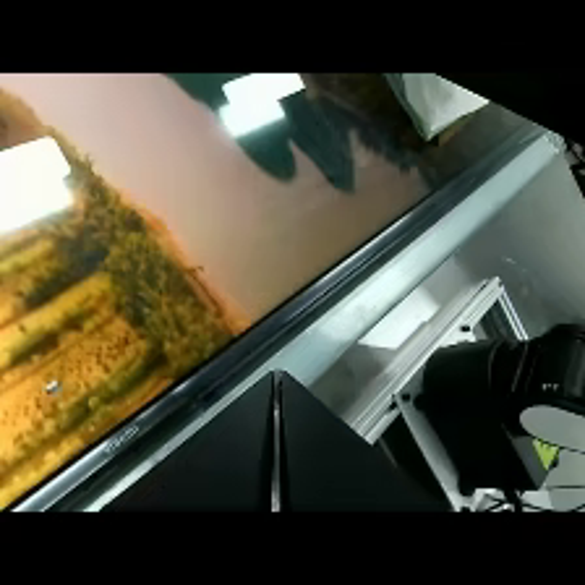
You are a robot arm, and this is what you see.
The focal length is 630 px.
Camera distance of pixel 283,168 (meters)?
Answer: 0.542 meters.
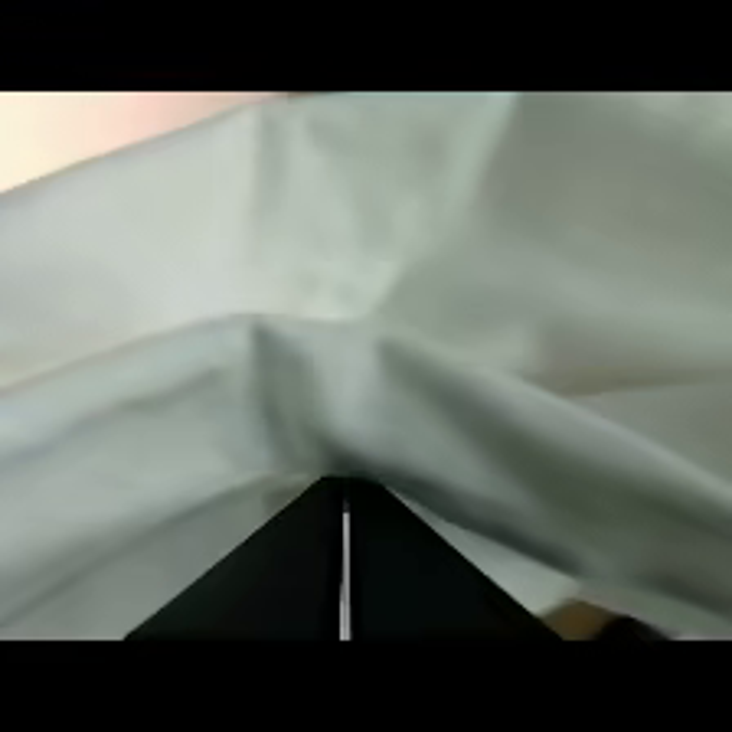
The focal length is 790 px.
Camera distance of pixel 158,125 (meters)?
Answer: 0.141 meters.
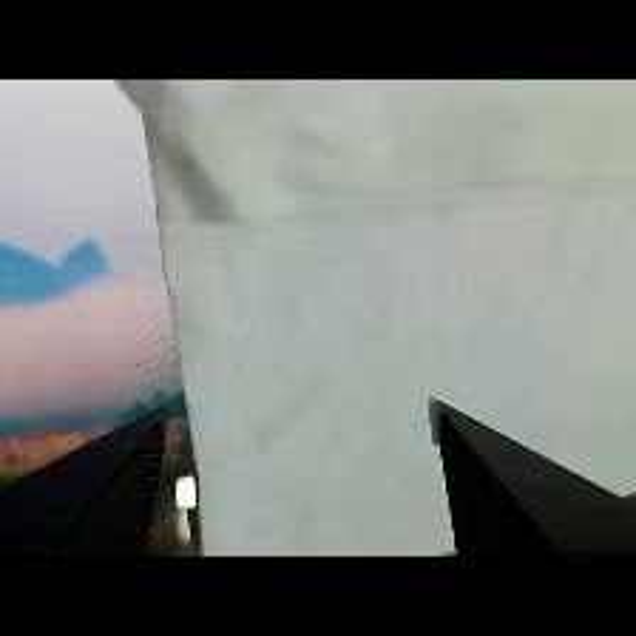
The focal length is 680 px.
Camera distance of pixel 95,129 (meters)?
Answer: 0.249 meters.
